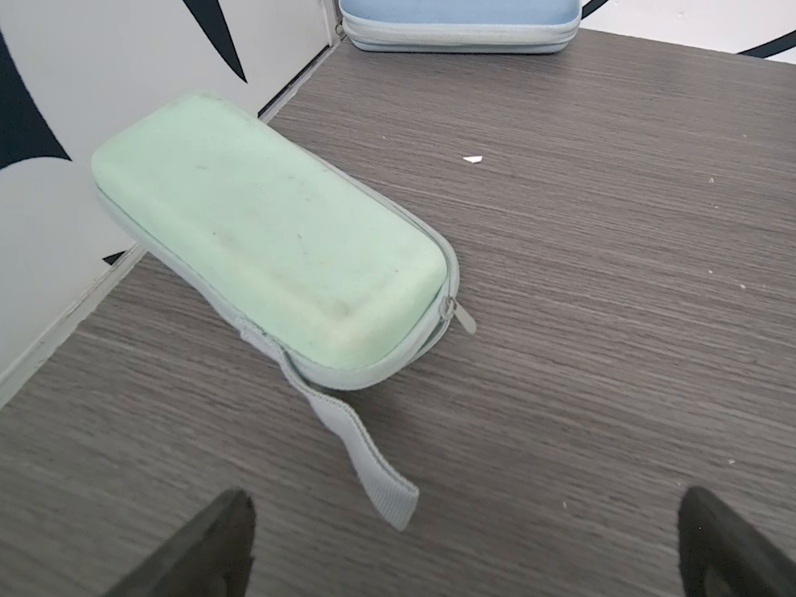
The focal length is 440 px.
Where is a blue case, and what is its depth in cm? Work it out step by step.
Pixel: (411, 4)
Edge pixels: (340, 3), (579, 8)
Size in the image = √((579 - 340)² + (8 - 3)²) = 239 px
Physical size ≈ 17.7 cm
Distance from the camera = focal length · physical size / size in the image = 440 · 17.7 / 239 = 32.6 cm
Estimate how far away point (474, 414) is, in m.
0.173
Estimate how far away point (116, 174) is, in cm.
17.6
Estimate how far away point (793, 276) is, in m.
0.221
